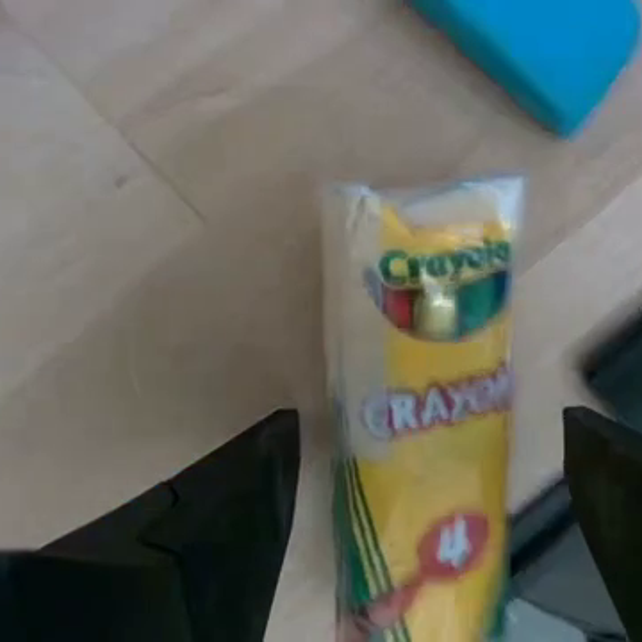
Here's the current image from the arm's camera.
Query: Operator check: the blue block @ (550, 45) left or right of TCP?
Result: right
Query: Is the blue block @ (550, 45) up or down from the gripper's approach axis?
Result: up
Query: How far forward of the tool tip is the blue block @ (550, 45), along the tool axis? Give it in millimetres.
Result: 18
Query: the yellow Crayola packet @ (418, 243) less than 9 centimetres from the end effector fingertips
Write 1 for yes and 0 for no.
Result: 1
